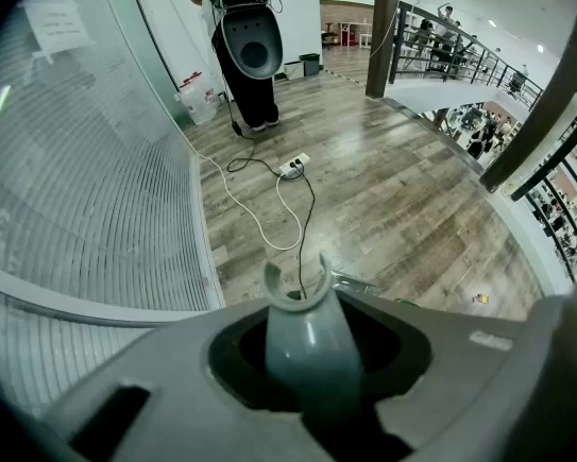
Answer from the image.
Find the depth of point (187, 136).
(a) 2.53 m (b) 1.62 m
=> (b) 1.62 m
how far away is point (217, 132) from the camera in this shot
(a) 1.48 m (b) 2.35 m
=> (a) 1.48 m
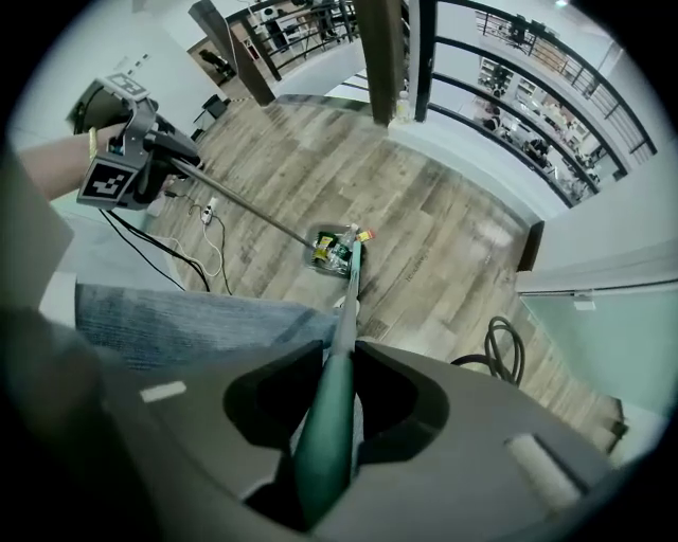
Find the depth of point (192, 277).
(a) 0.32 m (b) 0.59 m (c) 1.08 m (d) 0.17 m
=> (c) 1.08 m
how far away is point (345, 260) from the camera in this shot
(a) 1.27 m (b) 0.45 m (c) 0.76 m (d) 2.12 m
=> (c) 0.76 m
